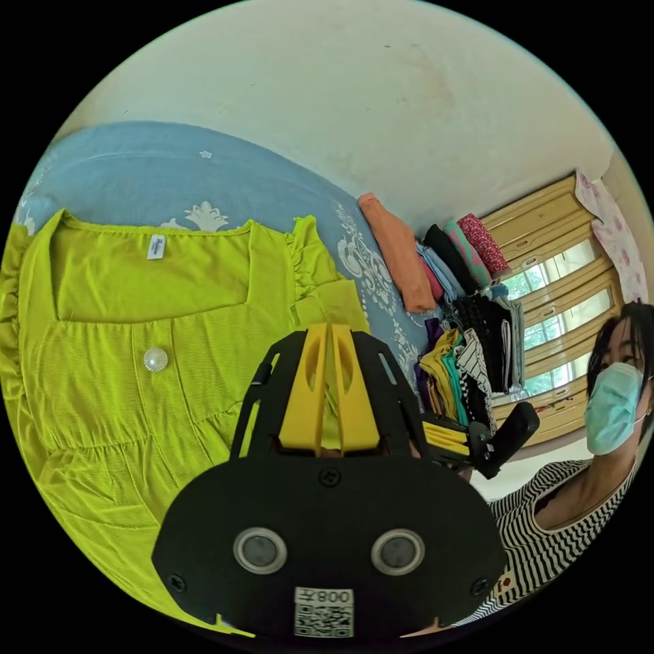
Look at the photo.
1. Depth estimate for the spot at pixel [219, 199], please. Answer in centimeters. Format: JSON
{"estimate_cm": 21.8}
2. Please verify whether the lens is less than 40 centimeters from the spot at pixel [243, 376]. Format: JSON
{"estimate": true}
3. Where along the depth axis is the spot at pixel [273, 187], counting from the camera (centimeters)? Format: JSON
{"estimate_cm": 31.3}
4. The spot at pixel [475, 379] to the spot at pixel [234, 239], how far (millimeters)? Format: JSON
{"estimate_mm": 569}
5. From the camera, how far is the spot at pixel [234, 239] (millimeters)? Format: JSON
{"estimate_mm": 217}
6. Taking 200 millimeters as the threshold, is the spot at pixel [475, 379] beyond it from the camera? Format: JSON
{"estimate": true}
